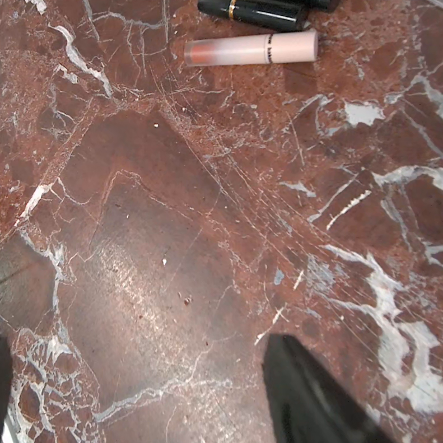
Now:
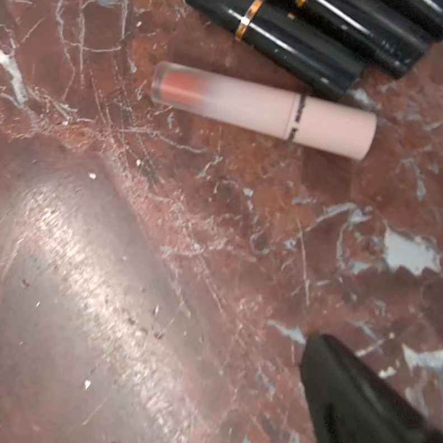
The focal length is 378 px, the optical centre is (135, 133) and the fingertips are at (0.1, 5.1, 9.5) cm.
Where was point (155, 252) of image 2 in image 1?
[200, 160]
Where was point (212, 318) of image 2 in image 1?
[242, 192]
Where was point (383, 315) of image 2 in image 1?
[354, 156]
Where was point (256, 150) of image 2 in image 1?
[255, 80]
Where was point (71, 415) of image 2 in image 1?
[157, 285]
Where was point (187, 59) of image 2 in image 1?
[206, 42]
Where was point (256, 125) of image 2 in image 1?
[247, 60]
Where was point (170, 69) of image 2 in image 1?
[193, 43]
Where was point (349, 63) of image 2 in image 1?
[293, 7]
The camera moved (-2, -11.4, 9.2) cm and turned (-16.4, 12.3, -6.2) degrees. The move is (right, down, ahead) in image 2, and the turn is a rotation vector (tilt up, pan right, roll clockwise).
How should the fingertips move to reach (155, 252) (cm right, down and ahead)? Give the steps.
Same point in image 1: (200, 160)
Lens distortion: small
With the camera's turn undone = (200, 160) rotated by (16.4, -12.3, 6.2) degrees = (121, 53)
Shift in y = 53 - 252 = -199 px
Pixels from centre = 53 - 133 = -80 px
Depth = (focal length * move down - pixels from centre * move ahead) / shift = (378 * (-11.4) - (-80) * 9.2) / (-199) = (-4309.2 - (-736)) / (-199) = -3573.2 / (-199) = 18.0 cm
Right of the camera: about 1.0 cm
Down from the camera: about 5.2 cm
Offset = (right, down, depth) - fingertips = (1.0, 5.2, 18.0) - (0.1, 5.1, 9.5) = (0.9, 0.1, 8.5) cm
Would closing now pinch that exact spot? no
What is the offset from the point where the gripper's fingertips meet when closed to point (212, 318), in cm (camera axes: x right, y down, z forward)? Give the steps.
Same point in image 1: (242, 192)
Lens distortion: small
With the camera's turn undone = (242, 192) rotated by (16.4, -12.3, 6.2) degrees = (157, 89)
Shift in y = 89 - 318 = -229 px
Pixels from centre = 89 - 133 = -44 px
Depth = (focal length * move down - pixels from centre * move ahead) / shift = (378 * (-11.4) - (-44) * 9.2) / (-229) = (-4309.2 - (-404.8)) / (-229) = -3904.4 / (-229) = 17.0 cm
Right of the camera: about 3.5 cm
Down from the camera: about 7.8 cm
Offset = (right, down, depth) - fingertips = (3.5, 7.8, 17.0) - (0.1, 5.1, 9.5) = (3.4, 2.7, 7.5) cm
Would closing now pinch that exact spot? no
